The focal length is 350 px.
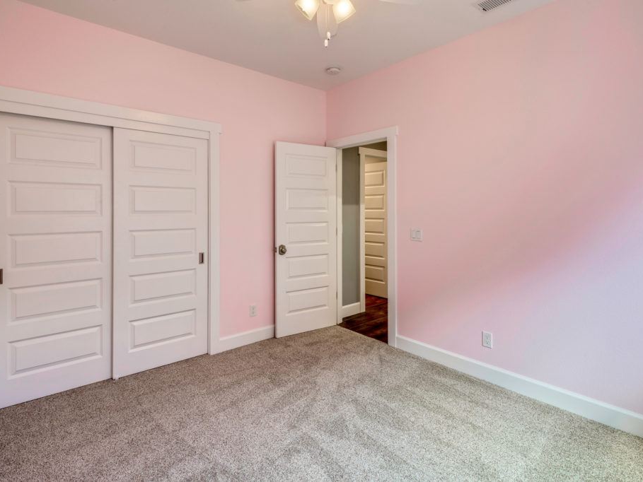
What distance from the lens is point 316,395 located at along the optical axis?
2.59 m

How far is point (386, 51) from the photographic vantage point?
3219 mm

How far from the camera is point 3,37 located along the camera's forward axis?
2310 millimetres

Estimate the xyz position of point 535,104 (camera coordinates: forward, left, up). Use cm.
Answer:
(259, -154, 98)

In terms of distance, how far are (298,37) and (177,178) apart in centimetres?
159

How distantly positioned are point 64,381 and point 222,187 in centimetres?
203

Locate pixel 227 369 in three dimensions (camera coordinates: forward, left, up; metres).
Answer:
(3.01, 0.82, -1.11)

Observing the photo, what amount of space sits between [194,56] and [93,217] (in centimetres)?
170

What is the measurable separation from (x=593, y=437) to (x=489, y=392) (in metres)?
0.64

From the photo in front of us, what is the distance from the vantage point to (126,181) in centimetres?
285

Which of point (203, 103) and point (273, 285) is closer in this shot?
point (203, 103)

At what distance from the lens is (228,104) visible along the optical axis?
11.3ft

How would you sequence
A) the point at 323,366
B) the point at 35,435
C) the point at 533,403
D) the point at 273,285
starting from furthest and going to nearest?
1. the point at 273,285
2. the point at 323,366
3. the point at 533,403
4. the point at 35,435

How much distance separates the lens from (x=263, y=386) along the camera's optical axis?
2.72 meters

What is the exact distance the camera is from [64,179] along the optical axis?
256 centimetres

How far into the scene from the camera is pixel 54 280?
2.56m

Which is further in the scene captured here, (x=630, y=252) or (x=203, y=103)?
(x=203, y=103)

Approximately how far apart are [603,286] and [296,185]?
2.74 meters

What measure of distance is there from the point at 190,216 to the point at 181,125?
0.81 meters

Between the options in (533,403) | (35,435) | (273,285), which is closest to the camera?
(35,435)

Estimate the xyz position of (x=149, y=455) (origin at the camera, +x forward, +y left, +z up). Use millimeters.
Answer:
(1928, 959, -1194)

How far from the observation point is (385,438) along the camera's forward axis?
2.10 meters

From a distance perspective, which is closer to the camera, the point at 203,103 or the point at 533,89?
the point at 533,89
